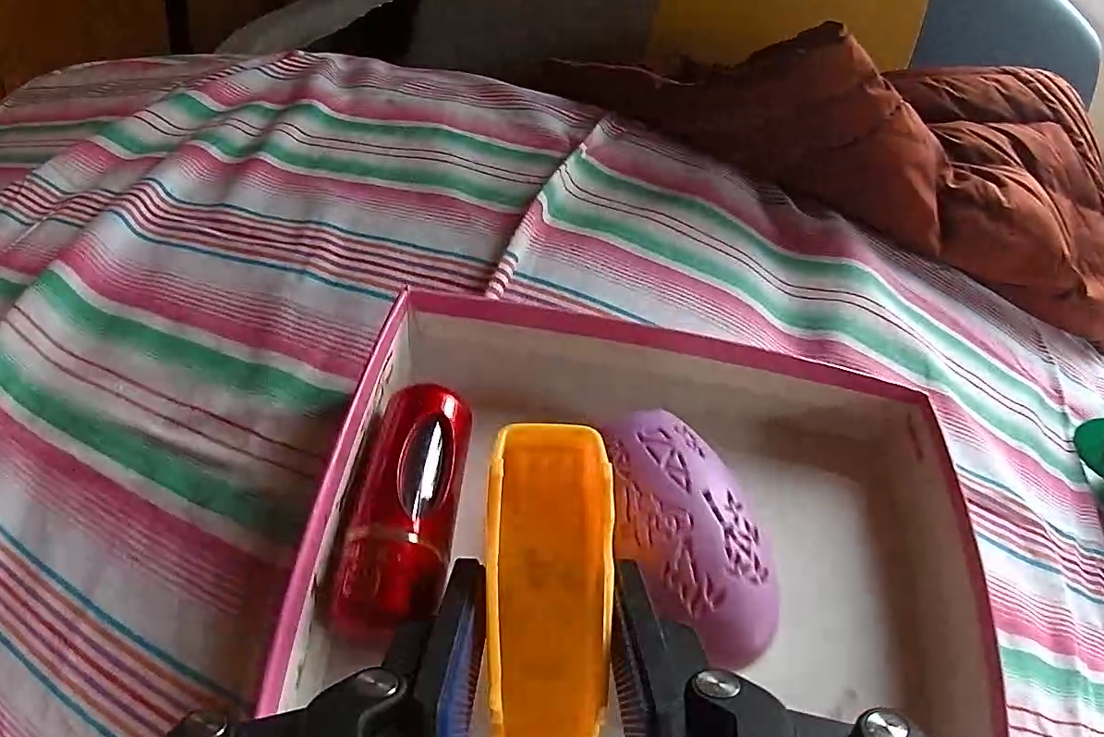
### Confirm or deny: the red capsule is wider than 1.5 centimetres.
Yes

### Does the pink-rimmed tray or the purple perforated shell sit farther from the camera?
pink-rimmed tray

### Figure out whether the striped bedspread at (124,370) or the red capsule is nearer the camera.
red capsule

